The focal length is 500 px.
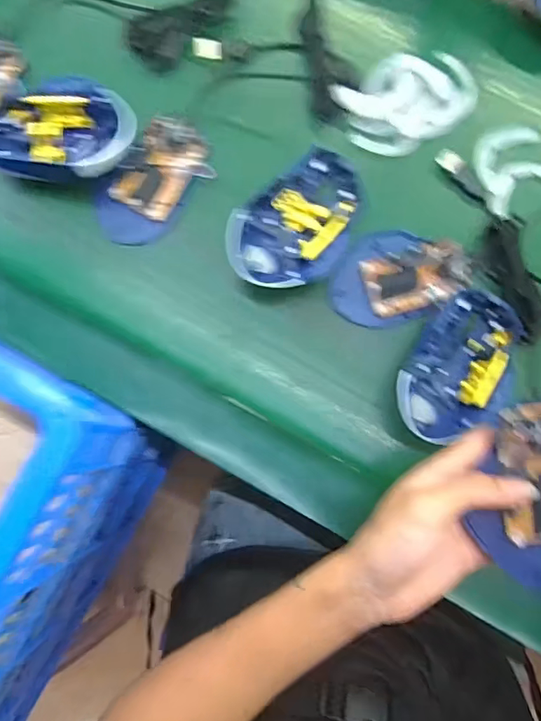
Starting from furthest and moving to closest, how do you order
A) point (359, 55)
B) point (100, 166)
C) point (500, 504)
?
point (359, 55)
point (100, 166)
point (500, 504)

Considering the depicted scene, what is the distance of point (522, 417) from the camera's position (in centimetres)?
29.9

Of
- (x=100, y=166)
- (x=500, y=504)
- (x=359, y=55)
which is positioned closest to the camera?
(x=500, y=504)

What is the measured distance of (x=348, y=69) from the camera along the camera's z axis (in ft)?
1.418

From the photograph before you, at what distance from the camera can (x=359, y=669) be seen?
14.95 inches

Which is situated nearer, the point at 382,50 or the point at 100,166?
the point at 100,166

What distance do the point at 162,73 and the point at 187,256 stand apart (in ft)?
0.513

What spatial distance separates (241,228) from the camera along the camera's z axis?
1.232ft

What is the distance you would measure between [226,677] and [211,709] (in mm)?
25

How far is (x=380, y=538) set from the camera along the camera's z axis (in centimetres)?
28.4

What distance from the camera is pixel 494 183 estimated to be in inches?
16.80

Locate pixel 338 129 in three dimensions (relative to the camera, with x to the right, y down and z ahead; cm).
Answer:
(5.5, -18.5, 43.5)

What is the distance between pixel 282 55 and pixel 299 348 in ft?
0.793

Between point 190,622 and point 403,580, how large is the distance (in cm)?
23.3

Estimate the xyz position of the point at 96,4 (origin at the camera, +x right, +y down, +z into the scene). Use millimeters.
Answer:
(-144, -288, 439)

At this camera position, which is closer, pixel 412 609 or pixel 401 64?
pixel 412 609

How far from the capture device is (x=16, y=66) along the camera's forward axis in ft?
1.406

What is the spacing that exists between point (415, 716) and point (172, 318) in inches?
14.02

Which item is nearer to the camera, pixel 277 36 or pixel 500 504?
pixel 500 504

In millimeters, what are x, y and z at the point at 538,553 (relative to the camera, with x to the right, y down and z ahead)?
(158, 115, 291)

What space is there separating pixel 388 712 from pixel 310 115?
0.473 meters

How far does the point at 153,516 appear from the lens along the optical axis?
1054 millimetres

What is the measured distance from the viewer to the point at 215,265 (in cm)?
41.3
